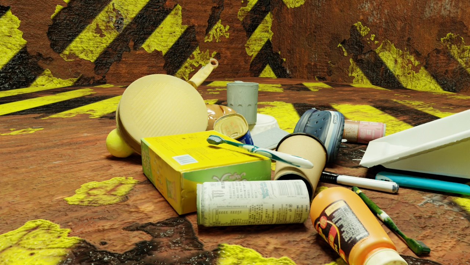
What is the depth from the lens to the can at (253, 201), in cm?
45.1
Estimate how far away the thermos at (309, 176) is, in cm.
55.2
